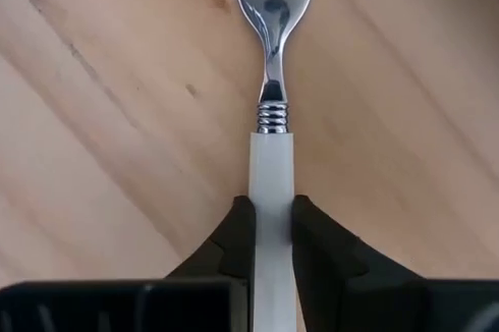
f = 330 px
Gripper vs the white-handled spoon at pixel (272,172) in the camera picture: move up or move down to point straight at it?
up

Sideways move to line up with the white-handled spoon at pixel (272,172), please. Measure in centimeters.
left 0.3

